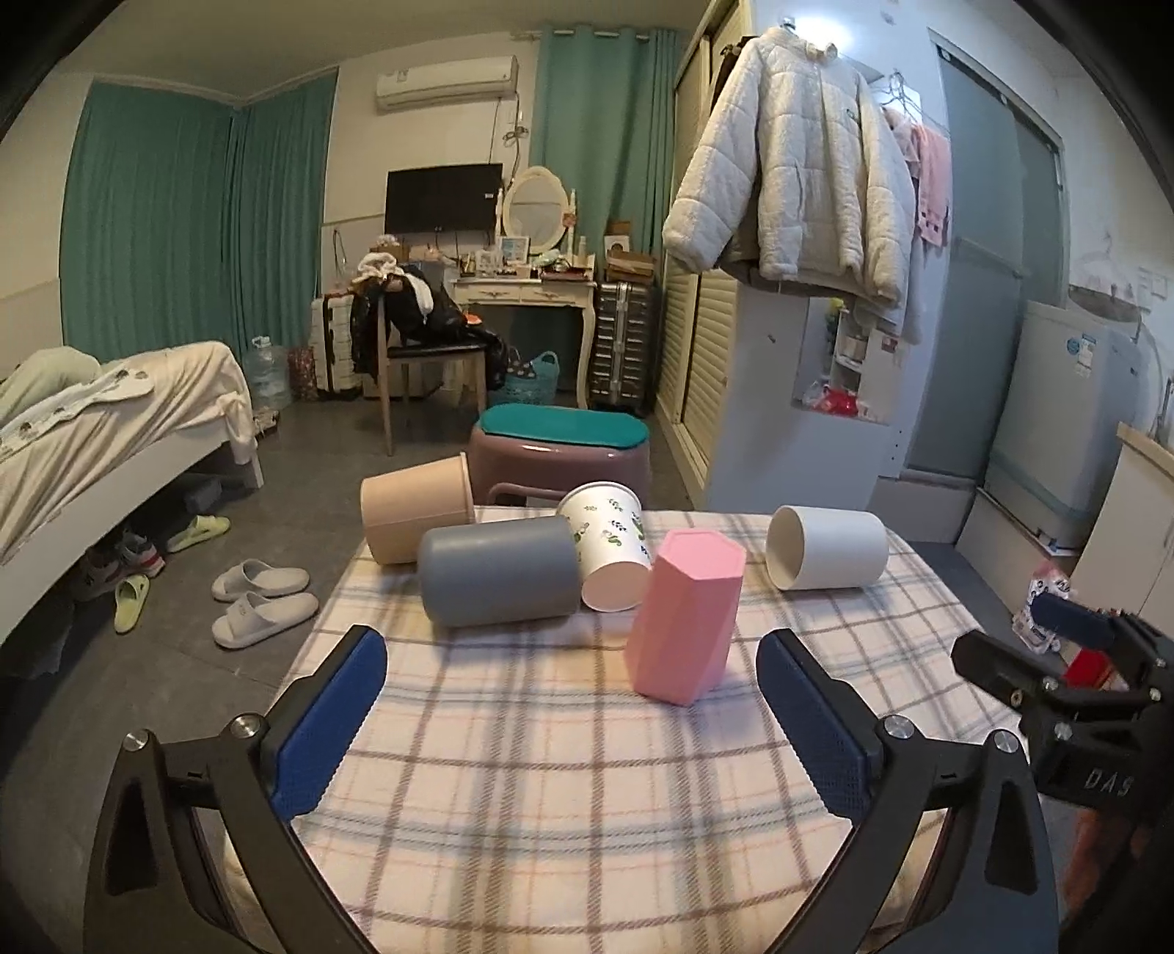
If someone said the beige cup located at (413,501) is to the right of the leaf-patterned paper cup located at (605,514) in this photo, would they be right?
no
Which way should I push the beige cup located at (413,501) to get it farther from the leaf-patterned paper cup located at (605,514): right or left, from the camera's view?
left
